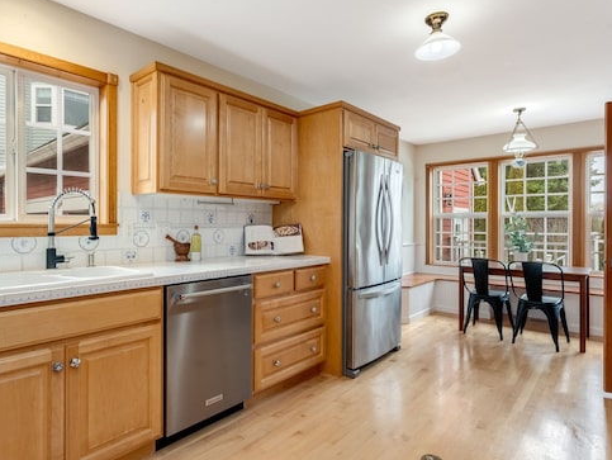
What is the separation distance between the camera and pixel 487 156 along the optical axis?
525cm

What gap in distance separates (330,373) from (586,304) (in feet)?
8.65

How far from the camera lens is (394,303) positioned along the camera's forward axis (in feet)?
11.8

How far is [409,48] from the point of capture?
2.81m

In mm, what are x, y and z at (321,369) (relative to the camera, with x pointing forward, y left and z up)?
(3125, -117, -1133)

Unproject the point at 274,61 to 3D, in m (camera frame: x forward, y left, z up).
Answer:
(2.98, 0.25, 1.29)

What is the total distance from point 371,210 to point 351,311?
831 mm

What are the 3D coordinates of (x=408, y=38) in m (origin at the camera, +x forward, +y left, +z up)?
(2.66, -0.68, 1.28)

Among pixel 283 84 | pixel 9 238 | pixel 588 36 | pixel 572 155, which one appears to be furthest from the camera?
pixel 572 155

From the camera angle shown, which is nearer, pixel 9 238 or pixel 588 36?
pixel 9 238

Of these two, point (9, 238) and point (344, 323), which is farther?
point (344, 323)

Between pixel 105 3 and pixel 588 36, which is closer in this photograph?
pixel 105 3

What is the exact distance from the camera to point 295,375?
288 centimetres

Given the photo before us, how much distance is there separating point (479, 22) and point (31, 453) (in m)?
3.22

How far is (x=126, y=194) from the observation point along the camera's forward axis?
2.43 m

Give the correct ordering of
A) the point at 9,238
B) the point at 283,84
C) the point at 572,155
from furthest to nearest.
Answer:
the point at 572,155 → the point at 283,84 → the point at 9,238

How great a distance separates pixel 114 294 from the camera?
173 cm

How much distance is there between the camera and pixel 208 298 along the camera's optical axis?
2.12m

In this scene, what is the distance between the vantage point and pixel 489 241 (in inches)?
208

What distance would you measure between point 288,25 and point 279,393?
2.47 m

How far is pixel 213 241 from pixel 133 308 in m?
1.25

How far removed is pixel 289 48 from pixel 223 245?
5.10 ft

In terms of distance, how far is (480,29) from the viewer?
2.56 m
